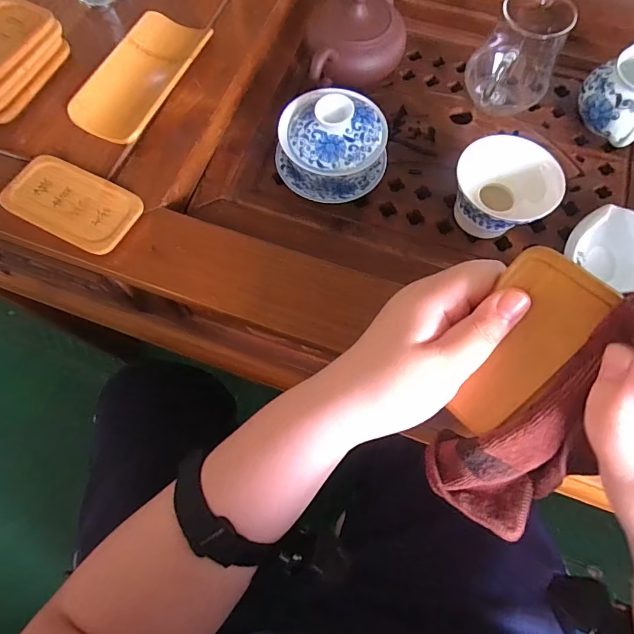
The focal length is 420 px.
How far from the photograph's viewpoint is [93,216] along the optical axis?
0.328 meters

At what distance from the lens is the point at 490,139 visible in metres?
0.347

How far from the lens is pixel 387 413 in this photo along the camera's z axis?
23.6 cm

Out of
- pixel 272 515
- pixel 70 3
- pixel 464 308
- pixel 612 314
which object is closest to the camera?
pixel 612 314

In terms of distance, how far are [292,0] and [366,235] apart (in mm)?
305

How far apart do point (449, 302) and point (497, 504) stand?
13.6 cm

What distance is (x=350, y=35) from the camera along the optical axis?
0.408 m

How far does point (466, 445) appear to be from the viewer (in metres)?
0.247

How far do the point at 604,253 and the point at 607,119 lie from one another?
0.135 m

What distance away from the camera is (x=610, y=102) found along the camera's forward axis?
15.27 inches

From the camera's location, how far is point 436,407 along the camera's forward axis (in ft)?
0.777

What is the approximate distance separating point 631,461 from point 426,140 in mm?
345

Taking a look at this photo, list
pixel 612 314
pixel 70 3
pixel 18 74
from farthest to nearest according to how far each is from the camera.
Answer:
pixel 70 3
pixel 18 74
pixel 612 314

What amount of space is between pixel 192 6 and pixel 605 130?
44.4 centimetres

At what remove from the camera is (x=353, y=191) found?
1.254 feet

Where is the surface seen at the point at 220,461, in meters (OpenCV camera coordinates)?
(-0.062, 0.093, 0.271)

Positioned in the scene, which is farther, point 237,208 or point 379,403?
point 237,208

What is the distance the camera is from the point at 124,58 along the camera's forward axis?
38.2cm

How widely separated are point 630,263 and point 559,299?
210 millimetres

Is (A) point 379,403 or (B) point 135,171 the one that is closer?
(A) point 379,403

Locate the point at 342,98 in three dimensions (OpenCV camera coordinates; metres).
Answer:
(0.021, -0.179, 0.337)

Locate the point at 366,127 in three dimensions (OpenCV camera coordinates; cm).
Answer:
(4.2, -16.0, 34.8)
